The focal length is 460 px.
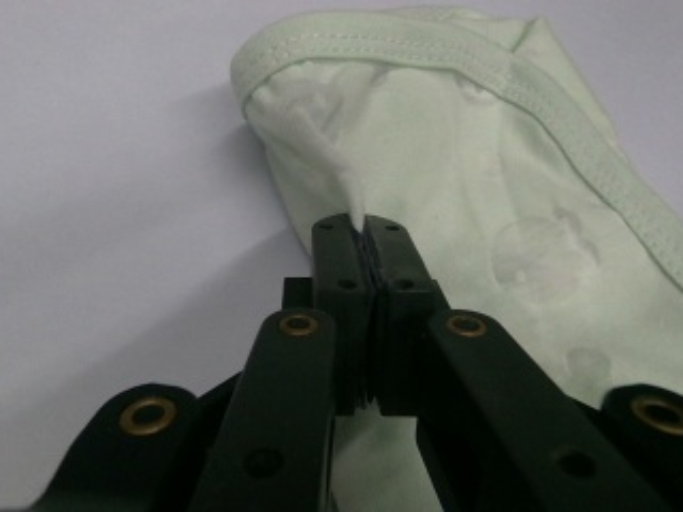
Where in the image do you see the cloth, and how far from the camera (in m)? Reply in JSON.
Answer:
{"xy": [513, 214], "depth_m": 0.121}

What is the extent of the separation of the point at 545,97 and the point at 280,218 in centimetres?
8.4

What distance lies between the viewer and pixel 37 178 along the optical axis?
0.331 feet

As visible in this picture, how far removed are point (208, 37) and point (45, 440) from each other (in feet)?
0.356

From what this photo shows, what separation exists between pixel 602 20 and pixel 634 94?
3.8cm

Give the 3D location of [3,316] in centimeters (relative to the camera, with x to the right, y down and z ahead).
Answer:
(-6.7, 1.2, 8.9)

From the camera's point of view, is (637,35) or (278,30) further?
(637,35)

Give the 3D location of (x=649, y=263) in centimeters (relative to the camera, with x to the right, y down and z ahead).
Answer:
(8.5, 0.2, 13.0)

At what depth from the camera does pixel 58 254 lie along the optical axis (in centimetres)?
9.6

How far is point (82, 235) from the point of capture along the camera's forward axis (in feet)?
0.326

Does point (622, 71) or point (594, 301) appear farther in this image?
point (622, 71)

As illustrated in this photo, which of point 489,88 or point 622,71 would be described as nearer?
point 489,88

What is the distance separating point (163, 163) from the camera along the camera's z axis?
0.365 feet

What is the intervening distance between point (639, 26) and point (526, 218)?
13.8cm

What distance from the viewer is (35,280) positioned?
0.305 ft

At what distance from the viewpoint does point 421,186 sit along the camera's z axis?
4.48 inches

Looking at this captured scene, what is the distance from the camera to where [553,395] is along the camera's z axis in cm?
6.3

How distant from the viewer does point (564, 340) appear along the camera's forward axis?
0.359 feet
